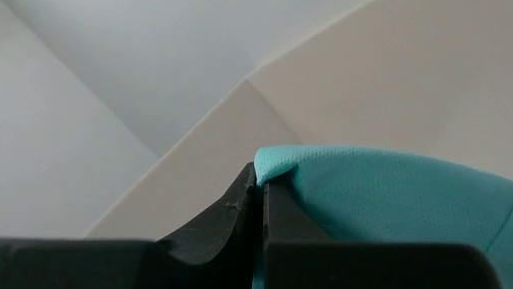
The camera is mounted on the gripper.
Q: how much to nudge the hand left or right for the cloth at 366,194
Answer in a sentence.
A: To line the gripper up with the cloth at 366,194, it needs to move 0.034 m to the right.
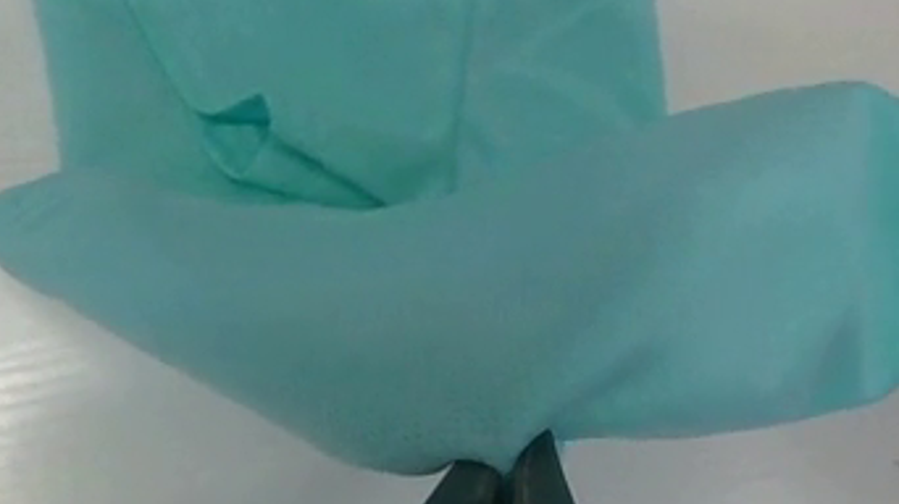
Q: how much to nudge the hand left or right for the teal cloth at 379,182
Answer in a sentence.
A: To line the gripper up with the teal cloth at 379,182, it needs to move 0.051 m to the left.
